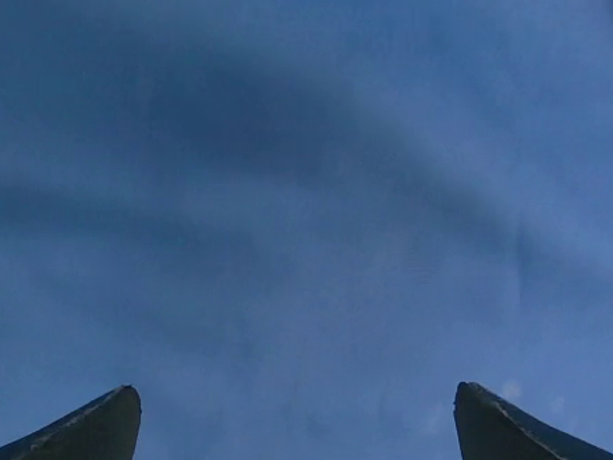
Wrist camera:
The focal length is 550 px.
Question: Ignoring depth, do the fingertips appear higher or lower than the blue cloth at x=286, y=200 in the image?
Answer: lower

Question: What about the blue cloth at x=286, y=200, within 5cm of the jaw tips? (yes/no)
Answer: no

